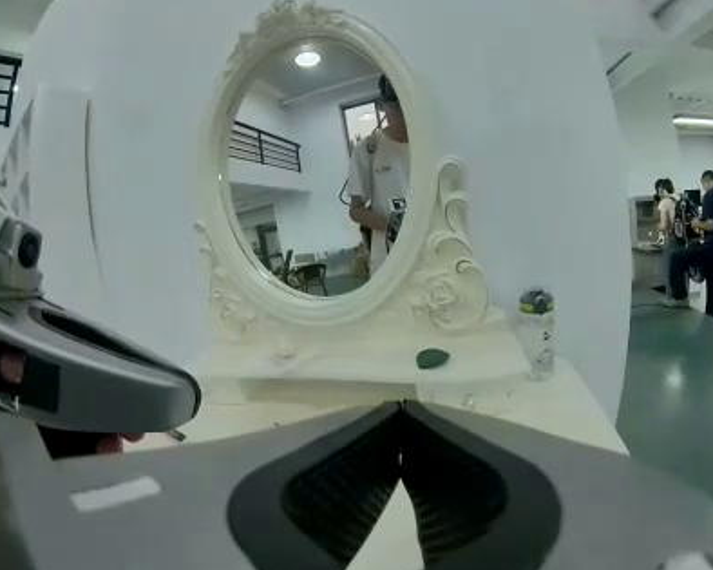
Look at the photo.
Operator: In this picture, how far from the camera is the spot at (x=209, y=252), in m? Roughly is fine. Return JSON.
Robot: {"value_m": 0.64}
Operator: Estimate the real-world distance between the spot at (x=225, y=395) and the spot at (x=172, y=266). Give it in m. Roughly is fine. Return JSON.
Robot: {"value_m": 0.42}
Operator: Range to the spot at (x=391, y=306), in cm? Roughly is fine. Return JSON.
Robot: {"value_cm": 52}
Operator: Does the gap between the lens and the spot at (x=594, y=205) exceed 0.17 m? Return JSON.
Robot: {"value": true}
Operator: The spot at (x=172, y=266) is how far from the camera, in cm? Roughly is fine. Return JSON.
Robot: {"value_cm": 76}
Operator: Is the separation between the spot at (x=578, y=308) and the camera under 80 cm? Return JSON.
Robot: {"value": true}
